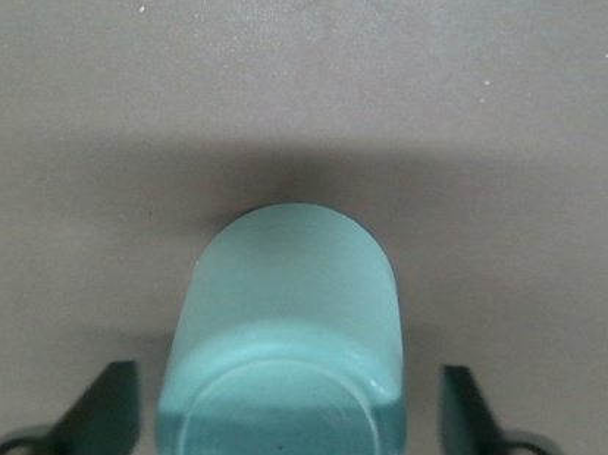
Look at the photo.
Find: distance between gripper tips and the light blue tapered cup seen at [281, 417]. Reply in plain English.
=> The gap between the jaw tips and the light blue tapered cup seen at [281, 417] is about 2 inches.
